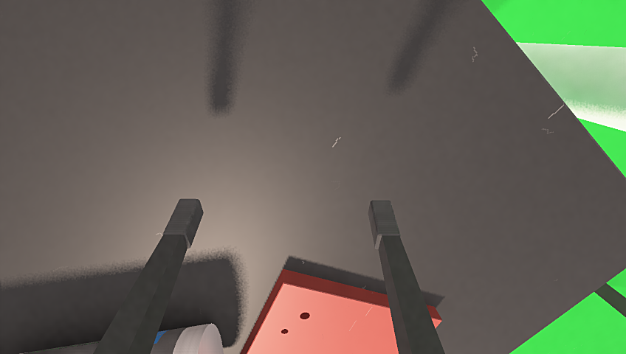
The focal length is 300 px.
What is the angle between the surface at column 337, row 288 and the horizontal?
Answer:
90°
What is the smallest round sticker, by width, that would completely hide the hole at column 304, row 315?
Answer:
0.7 centimeters
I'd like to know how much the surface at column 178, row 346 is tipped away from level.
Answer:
85°
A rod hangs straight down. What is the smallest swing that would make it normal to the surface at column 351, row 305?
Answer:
0°
